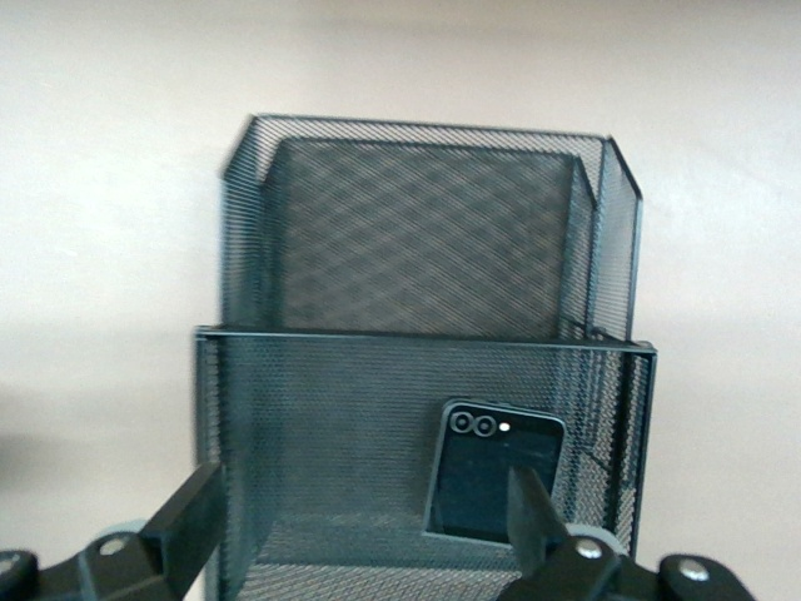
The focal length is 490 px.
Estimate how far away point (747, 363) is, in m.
0.414
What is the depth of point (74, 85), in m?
0.384
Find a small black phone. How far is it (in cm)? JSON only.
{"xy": [492, 473], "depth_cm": 27.7}
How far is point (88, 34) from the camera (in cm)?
38.1
